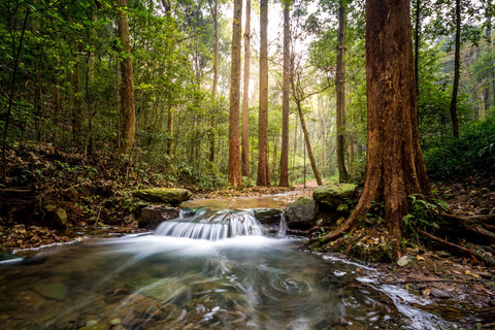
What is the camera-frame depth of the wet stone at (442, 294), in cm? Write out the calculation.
Edge pixels: (430, 292), (452, 296)
Actual size across the line of sight ≈ 24.7 cm
Apparent size = sqrt((452 - 430)^2 + (296 - 292)^2) = 22 px
Focal length ≈ 230 px
Depth = focal length * actual size / apparent size = 230 * 24.7 / 22 = 258.2 cm
